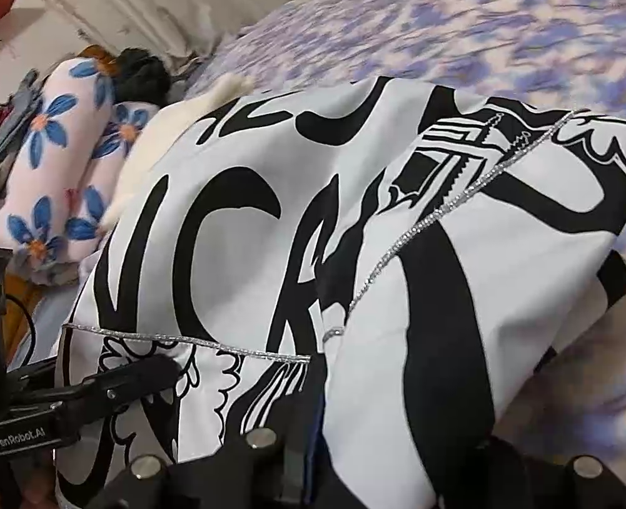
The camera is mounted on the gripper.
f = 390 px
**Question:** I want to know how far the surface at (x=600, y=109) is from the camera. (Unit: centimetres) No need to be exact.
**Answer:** 22 cm

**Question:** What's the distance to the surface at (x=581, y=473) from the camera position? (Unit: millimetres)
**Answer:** 57 mm

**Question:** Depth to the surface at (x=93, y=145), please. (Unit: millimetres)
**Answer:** 958 mm

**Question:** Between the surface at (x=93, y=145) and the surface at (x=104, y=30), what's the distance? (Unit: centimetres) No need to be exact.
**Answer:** 83 cm

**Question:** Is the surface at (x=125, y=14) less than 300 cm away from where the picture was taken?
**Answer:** Yes

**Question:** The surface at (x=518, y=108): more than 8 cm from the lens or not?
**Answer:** Yes

